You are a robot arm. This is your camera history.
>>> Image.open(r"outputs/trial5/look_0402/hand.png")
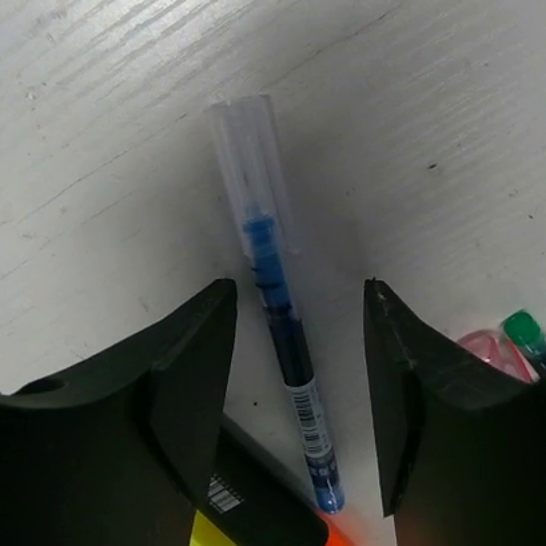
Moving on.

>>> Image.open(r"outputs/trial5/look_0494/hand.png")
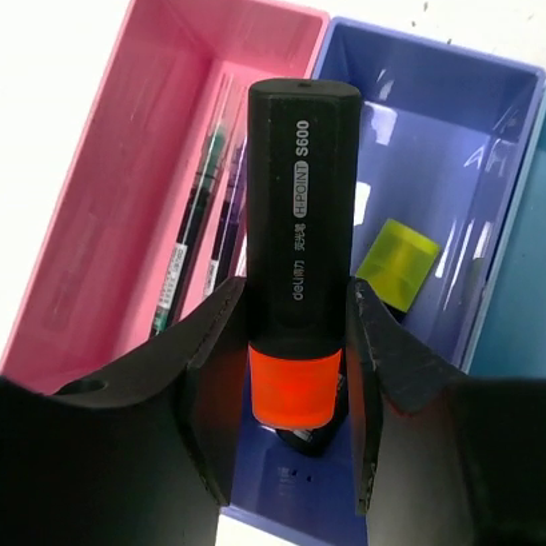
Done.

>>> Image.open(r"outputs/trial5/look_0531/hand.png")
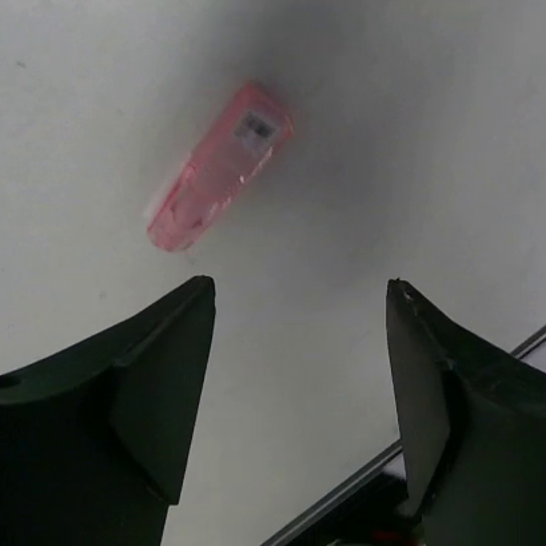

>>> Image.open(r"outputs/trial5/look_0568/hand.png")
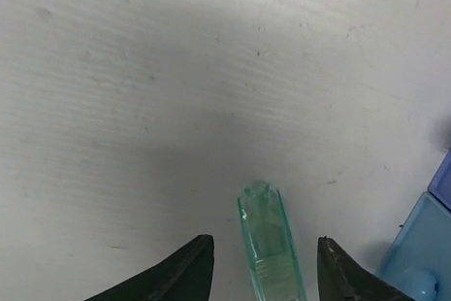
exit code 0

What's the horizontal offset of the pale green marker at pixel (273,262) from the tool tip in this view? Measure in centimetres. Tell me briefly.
0.3 centimeters to the right, approximately.
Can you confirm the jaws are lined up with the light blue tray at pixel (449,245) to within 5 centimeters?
No
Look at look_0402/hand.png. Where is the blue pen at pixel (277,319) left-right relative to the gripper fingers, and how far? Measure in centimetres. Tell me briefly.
0.6 centimeters to the left or so.
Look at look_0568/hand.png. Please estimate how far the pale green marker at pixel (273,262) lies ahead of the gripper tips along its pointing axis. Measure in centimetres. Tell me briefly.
I'd say 1.5 centimeters.
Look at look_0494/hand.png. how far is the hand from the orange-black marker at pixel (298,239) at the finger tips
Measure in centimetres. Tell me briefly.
It's 2.6 centimeters.
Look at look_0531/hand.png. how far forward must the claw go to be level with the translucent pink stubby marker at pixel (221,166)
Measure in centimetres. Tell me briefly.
The translucent pink stubby marker at pixel (221,166) is 7.3 centimeters ahead.
